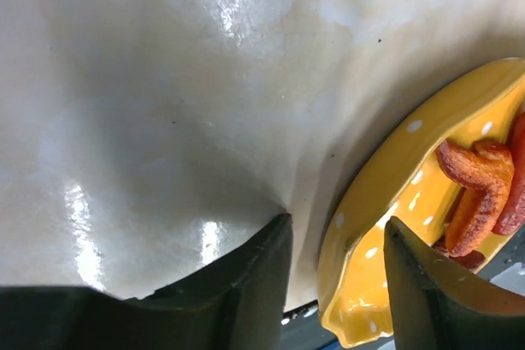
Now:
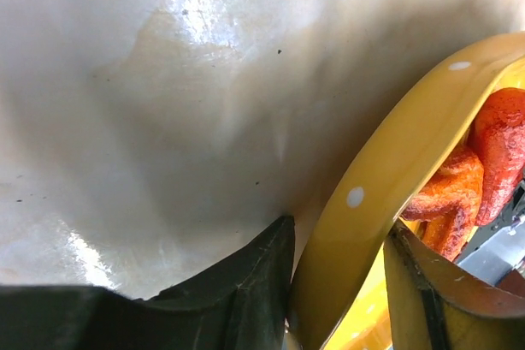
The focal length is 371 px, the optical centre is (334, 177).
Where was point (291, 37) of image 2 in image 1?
[388, 28]
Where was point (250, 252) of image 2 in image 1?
on the gripper
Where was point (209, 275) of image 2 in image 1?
on the gripper
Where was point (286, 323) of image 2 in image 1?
moved
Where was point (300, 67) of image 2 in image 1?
[389, 56]
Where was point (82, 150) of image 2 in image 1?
[225, 87]
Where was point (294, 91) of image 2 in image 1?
[379, 76]
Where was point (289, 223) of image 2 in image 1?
on the gripper
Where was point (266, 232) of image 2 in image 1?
on the gripper
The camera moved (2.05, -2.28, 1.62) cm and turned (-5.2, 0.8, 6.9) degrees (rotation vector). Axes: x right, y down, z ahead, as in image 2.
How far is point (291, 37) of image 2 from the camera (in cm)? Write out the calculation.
In image 1: (388, 28)
Lens distortion: small
Without the rotation = (388, 28) rotated by (5.2, -0.8, -6.9) degrees = (364, -18)
Parallax in x = 364 - 291 = 73 px
Pixels from centre = 364 - 334 = 30 px
Depth = (focal length · move right - pixels from centre · move ahead) / parallax = (371 · 2.05 - 30 · 1.62) / 73 = (760.55 - 48.6) / 73 = 711.95 / 73 = 9.8 cm
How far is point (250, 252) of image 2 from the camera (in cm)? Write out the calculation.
In image 1: it moves with the camera, so can't triangulate
Depth by eye ≈ 10.2 cm
